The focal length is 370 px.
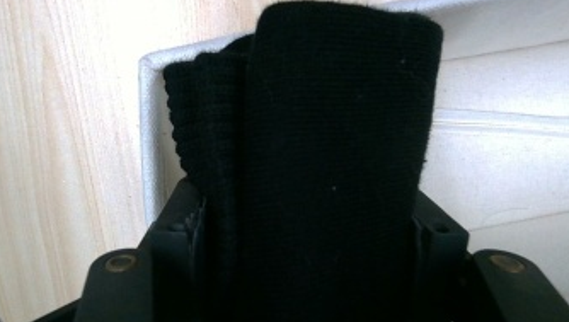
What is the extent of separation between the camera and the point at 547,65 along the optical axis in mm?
217

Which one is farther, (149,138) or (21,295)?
(21,295)

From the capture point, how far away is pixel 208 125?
7.8 cm

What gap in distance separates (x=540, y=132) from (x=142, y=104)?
22.0 centimetres

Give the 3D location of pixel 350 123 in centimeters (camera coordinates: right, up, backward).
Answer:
(1.2, 0.7, -7.1)

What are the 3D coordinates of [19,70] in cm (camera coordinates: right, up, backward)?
(-15.1, 5.2, -20.3)

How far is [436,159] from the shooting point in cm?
21.7

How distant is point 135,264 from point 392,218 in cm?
5.1

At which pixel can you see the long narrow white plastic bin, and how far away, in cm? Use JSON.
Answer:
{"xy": [147, 126], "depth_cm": 9.2}

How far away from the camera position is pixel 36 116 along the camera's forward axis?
0.670 ft

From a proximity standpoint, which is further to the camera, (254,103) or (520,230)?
(520,230)

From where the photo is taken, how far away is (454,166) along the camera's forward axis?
218 millimetres

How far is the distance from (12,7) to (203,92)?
19.7 cm

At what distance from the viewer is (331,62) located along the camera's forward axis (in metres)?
0.069

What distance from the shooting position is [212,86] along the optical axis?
0.077 meters

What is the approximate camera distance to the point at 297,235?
0.072 m

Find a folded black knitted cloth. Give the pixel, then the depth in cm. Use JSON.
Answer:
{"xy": [326, 167], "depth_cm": 7.2}

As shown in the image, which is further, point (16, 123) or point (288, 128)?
point (16, 123)

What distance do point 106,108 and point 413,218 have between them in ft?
0.609
